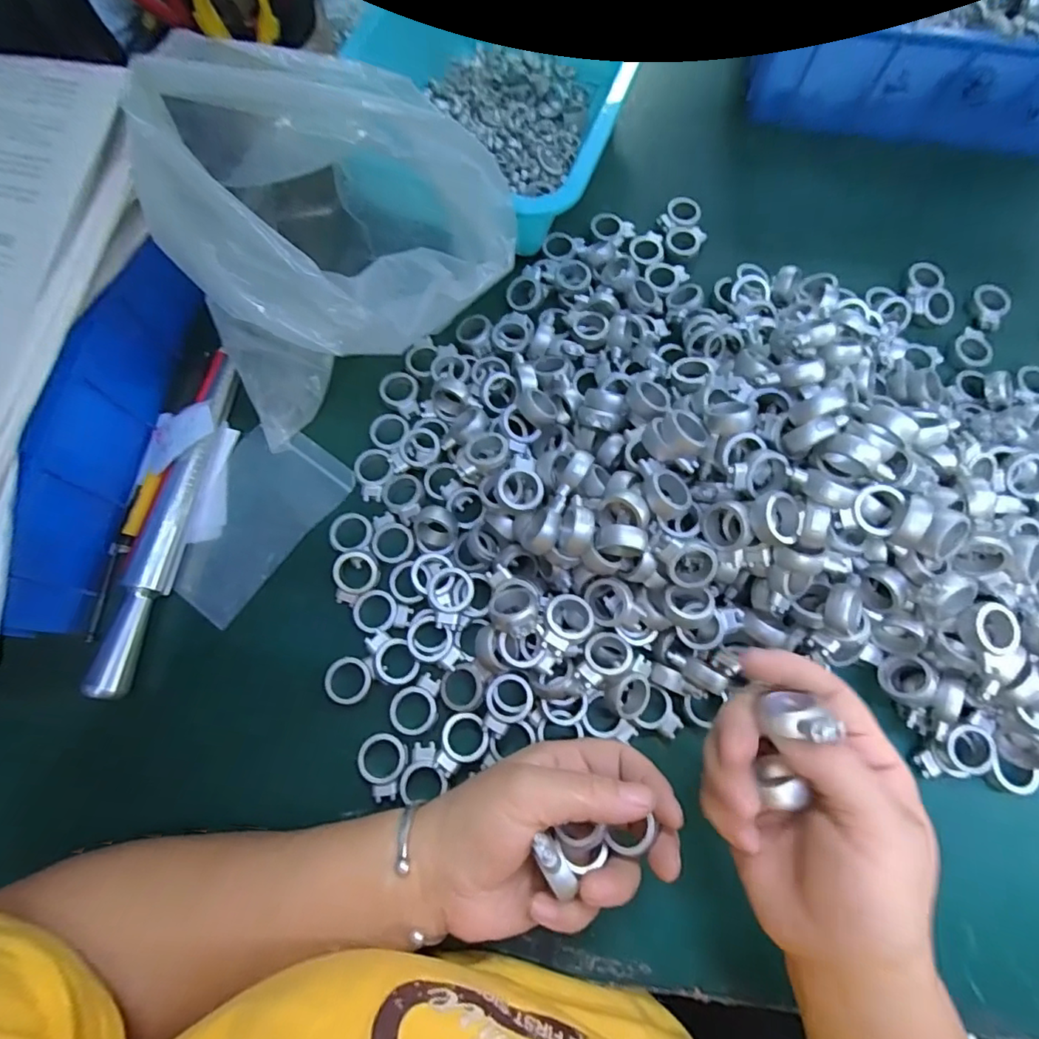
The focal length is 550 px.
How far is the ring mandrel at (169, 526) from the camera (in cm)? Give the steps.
Edges: (228, 358), (104, 699)
Physical size: about 22.3 cm
Size in pixels = sqrt((228 - 104)^2 + (699 - 358)^2) = 363 px
Distance = focal length * physical size / size in pixels = 550 * 22.3 / 363 = 33.8 cm
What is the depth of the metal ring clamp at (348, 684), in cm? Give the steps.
Edges: (323, 680), (373, 680)
Physical size: about 2.8 cm
Size in pixels = 373 - 323 = 50 px
Distance = focal length * physical size / size in pixels = 550 * 2.8 / 50 = 30.8 cm
